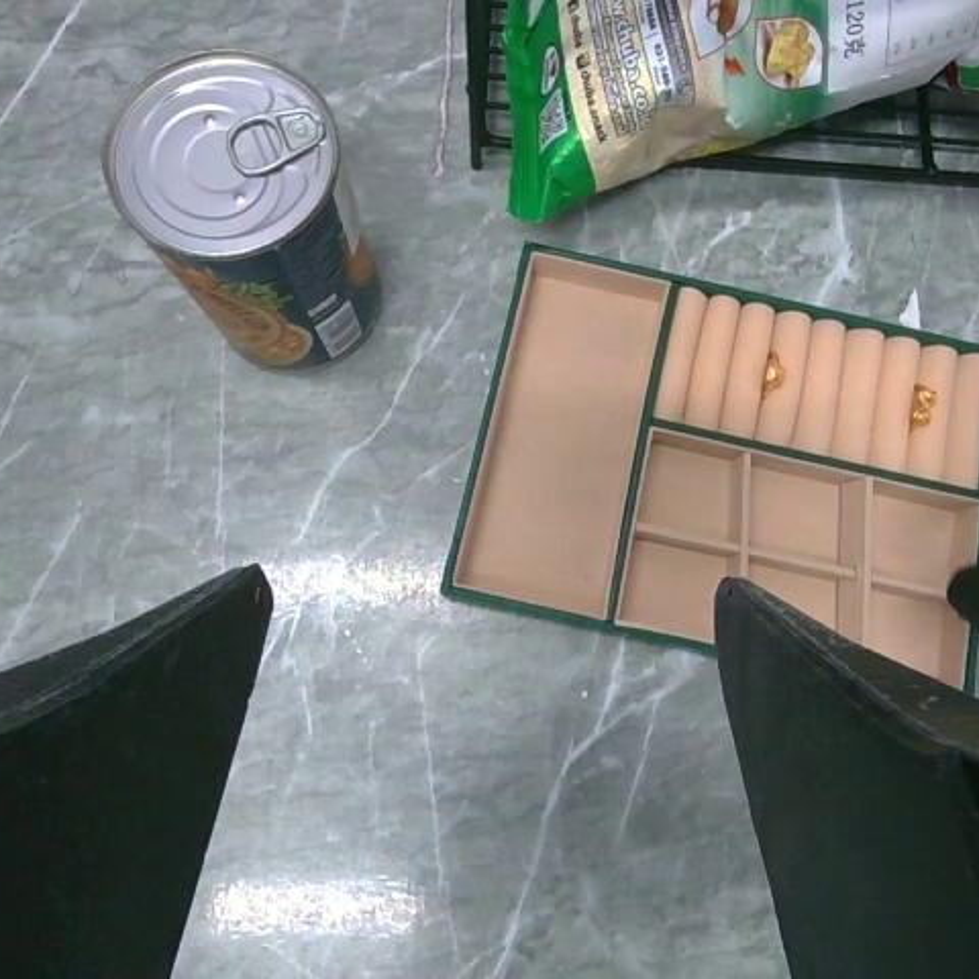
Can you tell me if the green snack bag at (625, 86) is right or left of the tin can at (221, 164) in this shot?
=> Right.
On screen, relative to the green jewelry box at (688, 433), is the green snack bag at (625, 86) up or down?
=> Up.
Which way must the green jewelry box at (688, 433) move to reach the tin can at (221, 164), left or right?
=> Left.
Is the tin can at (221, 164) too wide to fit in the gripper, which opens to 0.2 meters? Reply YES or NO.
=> NO.
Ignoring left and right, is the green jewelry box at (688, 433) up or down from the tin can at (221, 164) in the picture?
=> Down.
